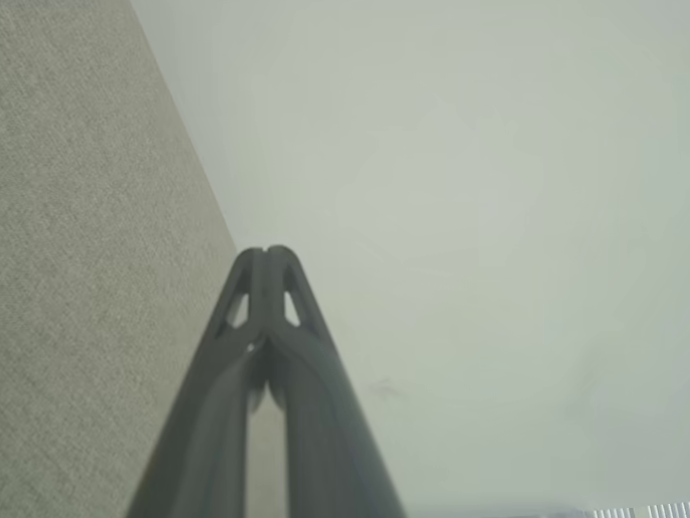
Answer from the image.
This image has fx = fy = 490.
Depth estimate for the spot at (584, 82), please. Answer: 60.4 centimeters
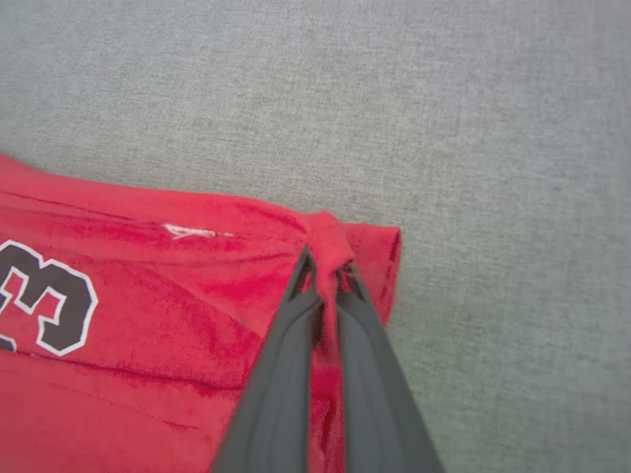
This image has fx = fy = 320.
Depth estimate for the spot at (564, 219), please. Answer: 13.4 centimeters
